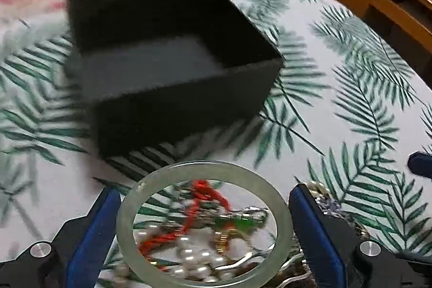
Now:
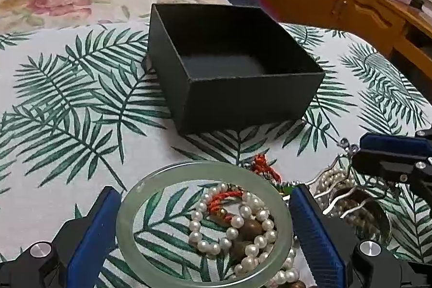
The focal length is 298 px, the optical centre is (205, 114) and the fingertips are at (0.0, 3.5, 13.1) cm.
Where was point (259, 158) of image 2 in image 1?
[199, 184]
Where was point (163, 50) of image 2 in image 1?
[75, 55]
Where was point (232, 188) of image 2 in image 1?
[167, 229]
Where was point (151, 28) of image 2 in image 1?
[70, 23]
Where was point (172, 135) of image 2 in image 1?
[93, 159]
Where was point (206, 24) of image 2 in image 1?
[139, 8]
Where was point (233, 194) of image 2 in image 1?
[166, 238]
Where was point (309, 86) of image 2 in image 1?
[262, 79]
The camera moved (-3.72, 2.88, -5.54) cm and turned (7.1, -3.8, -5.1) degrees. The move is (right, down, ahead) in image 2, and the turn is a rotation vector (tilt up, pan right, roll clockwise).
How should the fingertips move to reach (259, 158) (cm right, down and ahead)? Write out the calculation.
In image 1: (199, 184)
Lens distortion: small
With the camera's turn undone = (199, 184) rotated by (-7.1, 3.8, 5.1) degrees = (211, 224)
Shift in y = 224 - 158 = 66 px
Pixels from centre = 224 - 114 = 110 px
Depth = (focal length * move down - pixels from centre * move ahead) / shift = (298 * 2.88 - 110 * (-5.54)) / 66 = (858.24 - (-609.4)) / 66 = 1467.64 / 66 = 22.2 cm
Right of the camera = (x - centre x) * depth / focal length = (259 - 205) * 22.2 / 298 = 4.0 cm
Down from the camera = (y - centre y) * depth / focal length = (158 - 114) * 22.2 / 298 = 3.3 cm
Offset = (right, down, depth) - fingertips = (4.0, 3.3, 22.2) - (0.0, 3.5, 13.1) = (4.0, -0.2, 9.1) cm
Between the fingers? no
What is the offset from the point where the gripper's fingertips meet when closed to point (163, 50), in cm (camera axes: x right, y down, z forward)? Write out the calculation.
In image 1: (75, 55)
Lens distortion: too large to triangulate
Depth by eye ≈ 24.9 cm
Right of the camera = (x - centre x) * depth / focal length = (163 - 205) * 24.9 / 298 = -3.5 cm
Down from the camera = (y - centre y) * depth / focal length = (50 - 114) * 24.9 / 298 = -5.3 cm
Offset = (right, down, depth) - fingertips = (-3.5, -5.3, 24.9) - (0.0, 3.5, 13.1) = (-3.5, -8.8, 11.8) cm
Between the fingers? no
